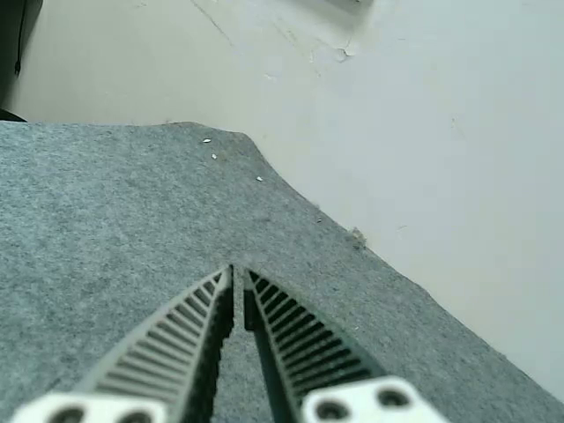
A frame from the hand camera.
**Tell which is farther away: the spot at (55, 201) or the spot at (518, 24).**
the spot at (518, 24)

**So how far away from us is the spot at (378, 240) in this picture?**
around 0.508 m

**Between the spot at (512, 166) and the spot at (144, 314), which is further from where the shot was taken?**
the spot at (512, 166)

